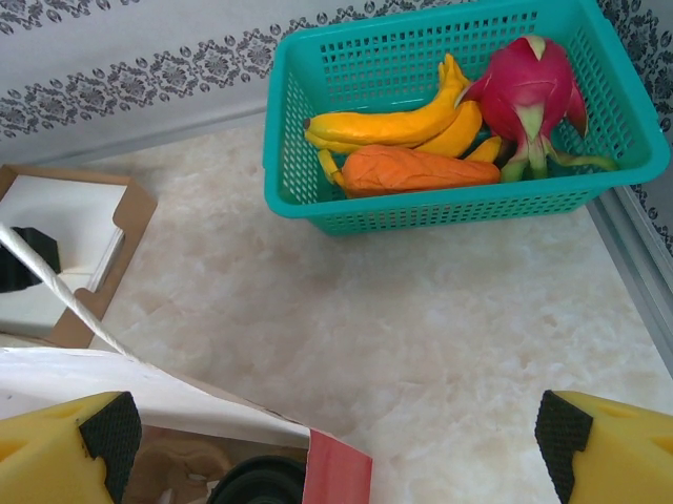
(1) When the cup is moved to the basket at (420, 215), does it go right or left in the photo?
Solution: right
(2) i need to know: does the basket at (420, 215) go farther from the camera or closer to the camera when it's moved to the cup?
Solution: closer
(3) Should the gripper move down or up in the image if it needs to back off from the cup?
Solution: up
